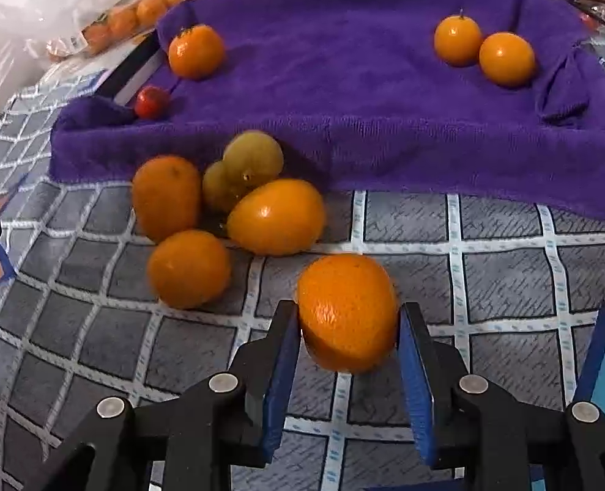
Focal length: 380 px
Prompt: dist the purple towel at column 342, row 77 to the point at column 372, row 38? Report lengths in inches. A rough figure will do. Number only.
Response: 2

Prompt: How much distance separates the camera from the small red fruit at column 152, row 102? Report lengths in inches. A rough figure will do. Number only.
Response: 9

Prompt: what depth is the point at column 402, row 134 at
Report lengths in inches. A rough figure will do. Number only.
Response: 6

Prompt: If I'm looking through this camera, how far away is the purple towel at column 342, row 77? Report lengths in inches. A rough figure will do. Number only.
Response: 9

